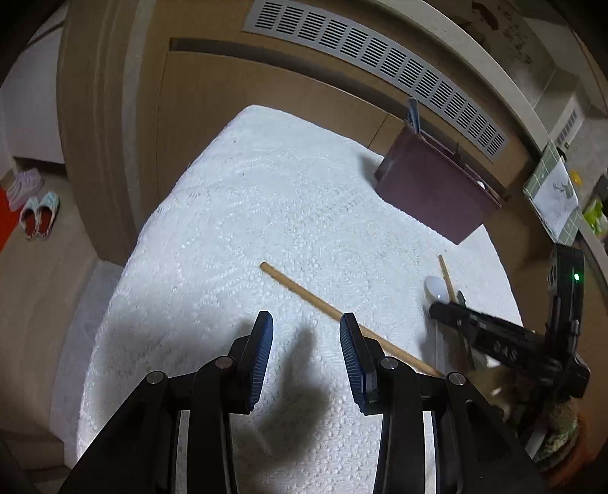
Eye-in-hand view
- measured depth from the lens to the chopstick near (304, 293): 6.7 inches.
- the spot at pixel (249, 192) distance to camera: 8.3 inches.
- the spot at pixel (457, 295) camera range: 9.8 inches.
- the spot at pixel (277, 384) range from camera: 4.9 inches.
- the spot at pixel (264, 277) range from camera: 6.6 inches.
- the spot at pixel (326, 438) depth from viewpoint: 4.4 inches.
